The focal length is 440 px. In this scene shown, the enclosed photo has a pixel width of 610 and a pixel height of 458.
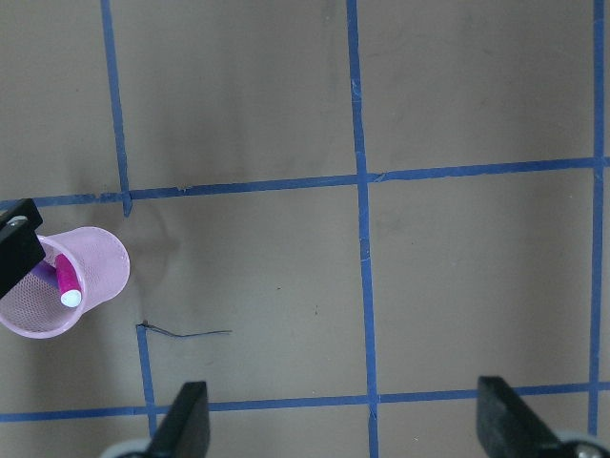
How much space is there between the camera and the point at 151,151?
1.500ft

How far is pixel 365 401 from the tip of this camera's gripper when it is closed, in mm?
356

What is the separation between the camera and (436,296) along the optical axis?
0.469m

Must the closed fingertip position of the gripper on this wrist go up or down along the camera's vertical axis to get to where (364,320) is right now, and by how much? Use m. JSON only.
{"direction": "down", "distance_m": 0.040}

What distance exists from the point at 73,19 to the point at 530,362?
0.592 meters

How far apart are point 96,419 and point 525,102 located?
57.1 centimetres

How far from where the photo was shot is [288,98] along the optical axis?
446 millimetres

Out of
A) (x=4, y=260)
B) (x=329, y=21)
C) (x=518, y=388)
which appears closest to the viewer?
(x=4, y=260)

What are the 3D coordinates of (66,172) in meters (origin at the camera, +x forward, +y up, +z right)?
(0.462, 0.059, -0.251)

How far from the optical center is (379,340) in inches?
18.80

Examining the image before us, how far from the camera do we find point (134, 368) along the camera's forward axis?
1.606 feet

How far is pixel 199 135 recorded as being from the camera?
1.489 feet

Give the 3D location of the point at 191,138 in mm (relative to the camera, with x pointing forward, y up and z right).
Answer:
(455, 92, -119)

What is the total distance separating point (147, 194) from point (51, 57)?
0.166 m

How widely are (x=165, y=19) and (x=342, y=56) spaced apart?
18.0 cm

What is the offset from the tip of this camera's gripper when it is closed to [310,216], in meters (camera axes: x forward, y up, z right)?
(0.302, 0.071, -0.008)

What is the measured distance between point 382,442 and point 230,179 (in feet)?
1.092

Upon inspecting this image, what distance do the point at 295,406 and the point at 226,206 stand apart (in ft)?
0.765

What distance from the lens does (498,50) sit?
1.426 feet

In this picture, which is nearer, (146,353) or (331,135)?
(331,135)

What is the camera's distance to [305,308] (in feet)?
1.559

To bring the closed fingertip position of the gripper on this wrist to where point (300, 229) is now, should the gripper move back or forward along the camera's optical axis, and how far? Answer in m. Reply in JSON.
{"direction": "forward", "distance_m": 0.304}

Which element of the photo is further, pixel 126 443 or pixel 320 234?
pixel 126 443

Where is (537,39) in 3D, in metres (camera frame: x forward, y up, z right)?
(0.432, 0.185, 0.225)

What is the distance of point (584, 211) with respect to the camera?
45.3 cm

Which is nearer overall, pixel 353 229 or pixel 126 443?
pixel 353 229

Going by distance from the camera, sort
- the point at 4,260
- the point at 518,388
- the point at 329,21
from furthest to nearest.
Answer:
the point at 518,388 → the point at 329,21 → the point at 4,260
